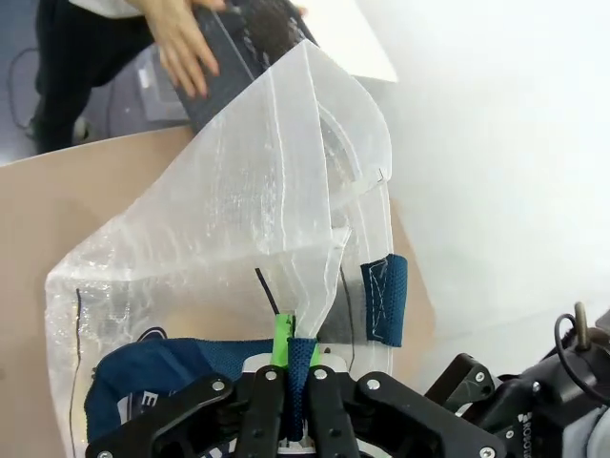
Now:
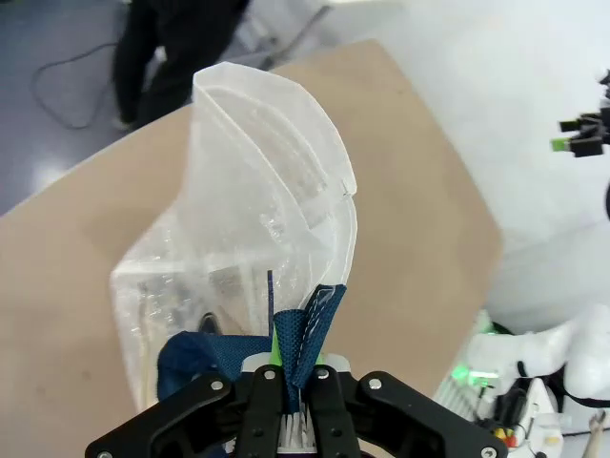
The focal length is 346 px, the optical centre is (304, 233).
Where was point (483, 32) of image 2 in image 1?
[447, 124]
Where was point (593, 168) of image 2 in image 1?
[531, 263]
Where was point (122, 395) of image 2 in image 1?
[39, 407]
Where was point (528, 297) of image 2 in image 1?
hidden
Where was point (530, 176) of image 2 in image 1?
[467, 266]
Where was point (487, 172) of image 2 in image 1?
[426, 257]
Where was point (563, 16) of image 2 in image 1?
[528, 117]
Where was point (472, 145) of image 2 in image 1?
[415, 229]
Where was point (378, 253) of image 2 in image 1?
hidden
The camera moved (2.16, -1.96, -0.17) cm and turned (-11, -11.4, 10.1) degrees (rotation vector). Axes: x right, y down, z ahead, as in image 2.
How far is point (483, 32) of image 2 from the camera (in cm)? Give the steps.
In image 1: (447, 124)
Lens distortion: too large to triangulate
Estimated depth ≈ 89.5 cm
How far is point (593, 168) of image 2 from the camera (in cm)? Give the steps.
In image 1: (531, 263)
Lens distortion: too large to triangulate
Estimated depth ≈ 82.3 cm
